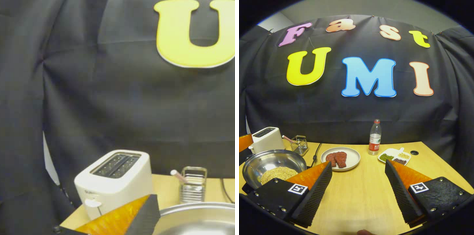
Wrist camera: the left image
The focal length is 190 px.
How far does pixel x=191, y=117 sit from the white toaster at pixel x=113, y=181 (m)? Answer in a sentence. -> The distance is about 0.388 m.
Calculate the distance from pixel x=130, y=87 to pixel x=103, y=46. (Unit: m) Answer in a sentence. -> I get 0.220 m.
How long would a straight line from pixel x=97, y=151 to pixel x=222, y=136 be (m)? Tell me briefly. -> Close to 0.515 m.
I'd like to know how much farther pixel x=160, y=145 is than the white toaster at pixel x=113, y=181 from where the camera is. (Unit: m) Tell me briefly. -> by 0.290 m
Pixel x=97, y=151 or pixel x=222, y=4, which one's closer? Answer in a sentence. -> Pixel x=222, y=4 is closest.
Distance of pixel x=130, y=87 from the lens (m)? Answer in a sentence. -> It's 0.673 m away.
